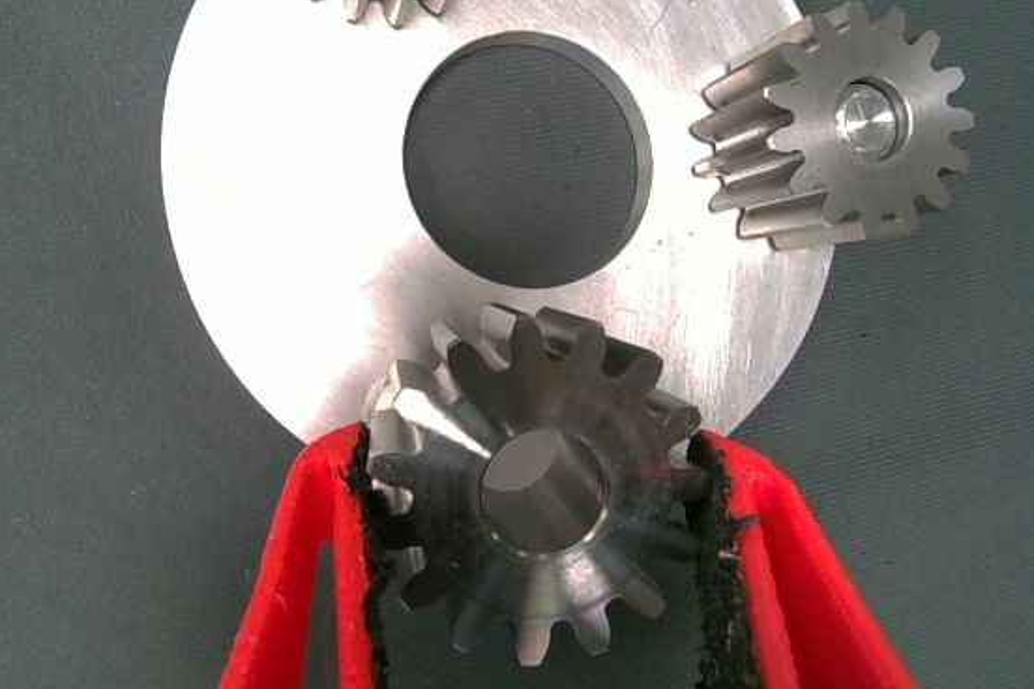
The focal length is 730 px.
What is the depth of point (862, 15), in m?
0.12
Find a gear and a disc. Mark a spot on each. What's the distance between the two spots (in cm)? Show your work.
Gear: at (834, 120), depth: about 11.9 cm
Disc: at (319, 279), depth: about 12.7 cm
Offset in the image plane: about 9.0 cm
Depth offset = 12.7 - 11.9 = 0.8 cm
Straight-line distance = sqrt(offset in the image plane^2 + depth offset^2) = sqrt(9.0^2 + 0.8^2) = 9.0 cm
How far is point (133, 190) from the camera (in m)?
0.13
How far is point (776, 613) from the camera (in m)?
0.07
